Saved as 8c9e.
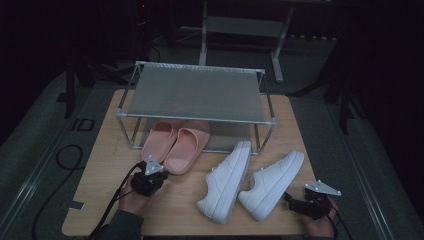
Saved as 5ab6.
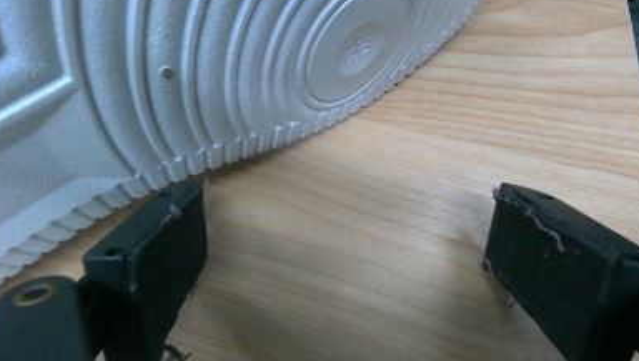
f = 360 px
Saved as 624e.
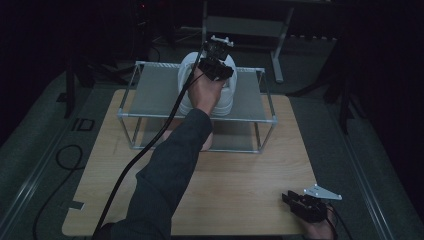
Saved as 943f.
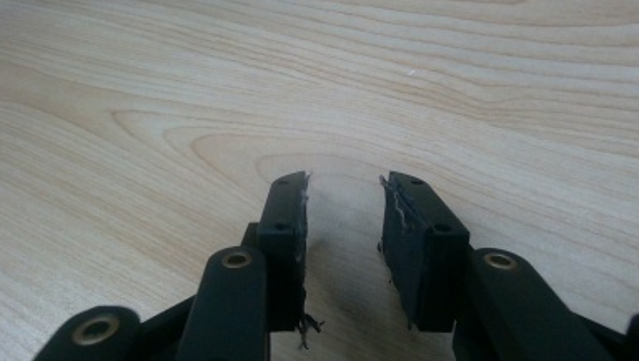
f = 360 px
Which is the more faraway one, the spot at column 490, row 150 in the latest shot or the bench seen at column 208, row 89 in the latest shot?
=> The bench seen at column 208, row 89 in the latest shot.
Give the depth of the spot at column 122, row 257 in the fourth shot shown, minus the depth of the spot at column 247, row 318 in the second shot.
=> 2.6 centimetres.
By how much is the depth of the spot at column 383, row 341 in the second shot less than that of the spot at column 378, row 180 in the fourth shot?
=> 3.3 centimetres.
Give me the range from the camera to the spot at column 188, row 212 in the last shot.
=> 12.7 centimetres.
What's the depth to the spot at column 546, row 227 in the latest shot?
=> 11.0 centimetres.
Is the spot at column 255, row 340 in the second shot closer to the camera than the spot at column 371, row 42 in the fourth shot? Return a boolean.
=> True
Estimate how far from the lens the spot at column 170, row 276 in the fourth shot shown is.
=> 11.4 centimetres.
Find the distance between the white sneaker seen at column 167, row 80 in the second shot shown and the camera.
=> 7.0 centimetres.
